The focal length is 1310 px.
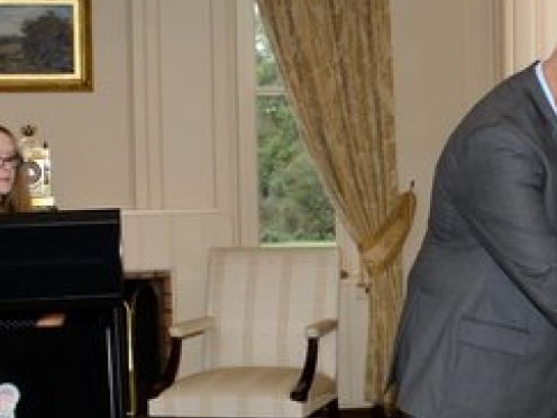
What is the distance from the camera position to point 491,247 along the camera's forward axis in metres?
2.67

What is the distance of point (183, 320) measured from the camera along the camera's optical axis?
674 cm

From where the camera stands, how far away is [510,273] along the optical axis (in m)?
2.66

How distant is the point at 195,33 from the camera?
6799 mm

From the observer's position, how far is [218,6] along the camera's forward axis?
268 inches

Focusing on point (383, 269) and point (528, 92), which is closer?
point (528, 92)

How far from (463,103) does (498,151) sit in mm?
4467

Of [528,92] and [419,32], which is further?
[419,32]

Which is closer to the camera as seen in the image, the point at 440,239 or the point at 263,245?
the point at 440,239

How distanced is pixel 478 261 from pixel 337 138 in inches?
160

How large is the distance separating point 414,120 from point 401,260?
2.46ft

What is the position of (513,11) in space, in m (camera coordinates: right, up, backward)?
(0.88, 0.74, -4.89)

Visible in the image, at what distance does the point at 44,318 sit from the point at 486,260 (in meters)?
1.24

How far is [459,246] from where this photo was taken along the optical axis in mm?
2787

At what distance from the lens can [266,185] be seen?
22.9 feet

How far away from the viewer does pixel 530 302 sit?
2741mm

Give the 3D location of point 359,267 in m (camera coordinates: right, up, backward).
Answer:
(0.43, -0.31, -6.91)

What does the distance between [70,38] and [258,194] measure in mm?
1259

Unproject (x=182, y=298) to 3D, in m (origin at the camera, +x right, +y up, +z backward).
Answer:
(-0.49, -0.46, -6.76)

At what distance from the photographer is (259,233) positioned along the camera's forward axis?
6971mm

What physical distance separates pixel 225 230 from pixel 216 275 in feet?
1.93
